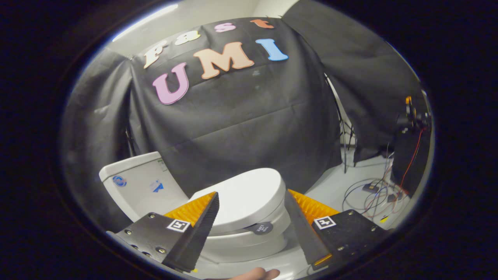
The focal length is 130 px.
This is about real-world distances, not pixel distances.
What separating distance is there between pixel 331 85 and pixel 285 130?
0.72 meters

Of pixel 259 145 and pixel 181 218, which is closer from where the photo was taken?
pixel 181 218

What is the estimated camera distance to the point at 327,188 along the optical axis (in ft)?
2.62

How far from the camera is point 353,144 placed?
3.328 ft

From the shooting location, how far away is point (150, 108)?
0.68 meters

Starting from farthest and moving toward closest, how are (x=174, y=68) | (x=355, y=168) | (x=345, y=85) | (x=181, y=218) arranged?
(x=355, y=168), (x=345, y=85), (x=174, y=68), (x=181, y=218)

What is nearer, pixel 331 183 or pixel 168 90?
pixel 168 90

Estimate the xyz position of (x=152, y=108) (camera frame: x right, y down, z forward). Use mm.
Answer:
(-728, -306, 689)

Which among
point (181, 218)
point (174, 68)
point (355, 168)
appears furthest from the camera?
point (355, 168)

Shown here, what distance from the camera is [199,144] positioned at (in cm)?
76.8

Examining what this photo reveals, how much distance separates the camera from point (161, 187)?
1.393 feet

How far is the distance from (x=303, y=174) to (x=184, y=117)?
36.67 inches

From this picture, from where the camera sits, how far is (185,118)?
73.2cm

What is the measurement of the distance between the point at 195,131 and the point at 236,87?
42.0 centimetres

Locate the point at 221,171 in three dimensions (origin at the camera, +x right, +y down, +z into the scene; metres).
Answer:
(-0.198, 0.193, 0.799)

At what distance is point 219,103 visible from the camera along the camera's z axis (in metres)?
0.75

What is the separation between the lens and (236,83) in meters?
0.73

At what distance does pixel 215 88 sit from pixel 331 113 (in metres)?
0.87

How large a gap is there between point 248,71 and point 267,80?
144 mm

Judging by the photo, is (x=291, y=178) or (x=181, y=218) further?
(x=291, y=178)

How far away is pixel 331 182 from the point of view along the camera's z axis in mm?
860

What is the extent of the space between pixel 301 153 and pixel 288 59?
806 mm

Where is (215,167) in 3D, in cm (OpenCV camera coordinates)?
(-23.9, 17.0, 79.5)
